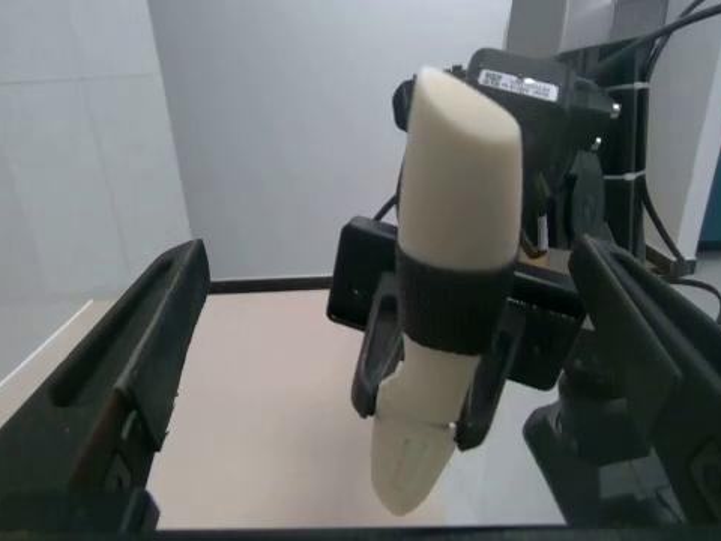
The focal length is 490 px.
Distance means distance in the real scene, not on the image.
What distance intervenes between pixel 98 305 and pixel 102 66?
0.479m

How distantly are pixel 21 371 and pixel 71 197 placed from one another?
12.79 inches

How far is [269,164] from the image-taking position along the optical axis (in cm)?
190.3

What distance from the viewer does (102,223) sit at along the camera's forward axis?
0.984 meters

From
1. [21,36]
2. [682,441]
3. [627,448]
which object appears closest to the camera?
[682,441]

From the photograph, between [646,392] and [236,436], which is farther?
[236,436]

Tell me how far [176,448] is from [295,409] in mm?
144

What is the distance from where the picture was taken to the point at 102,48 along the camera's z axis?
3.203ft

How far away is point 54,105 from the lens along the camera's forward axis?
0.817 m

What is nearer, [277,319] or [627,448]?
[627,448]

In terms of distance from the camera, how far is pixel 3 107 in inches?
27.41

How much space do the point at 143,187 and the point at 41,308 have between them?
1.546 feet

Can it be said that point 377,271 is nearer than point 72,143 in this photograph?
Yes

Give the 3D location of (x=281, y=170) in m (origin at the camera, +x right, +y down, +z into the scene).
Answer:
(-0.309, -0.389, 1.915)

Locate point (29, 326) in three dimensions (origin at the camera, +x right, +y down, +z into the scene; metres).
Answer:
(-0.518, 0.088, 0.752)

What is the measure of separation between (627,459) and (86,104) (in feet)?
3.357

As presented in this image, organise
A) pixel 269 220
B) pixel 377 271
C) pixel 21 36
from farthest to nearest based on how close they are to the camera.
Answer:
pixel 269 220 → pixel 21 36 → pixel 377 271

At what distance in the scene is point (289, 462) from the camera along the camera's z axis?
0.529m

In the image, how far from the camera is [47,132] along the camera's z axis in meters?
0.799

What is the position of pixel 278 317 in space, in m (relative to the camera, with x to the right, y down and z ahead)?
(-0.140, 0.081, 0.835)

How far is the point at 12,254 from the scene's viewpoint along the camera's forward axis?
717mm

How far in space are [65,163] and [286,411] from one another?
2.001 ft

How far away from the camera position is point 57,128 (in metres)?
0.827
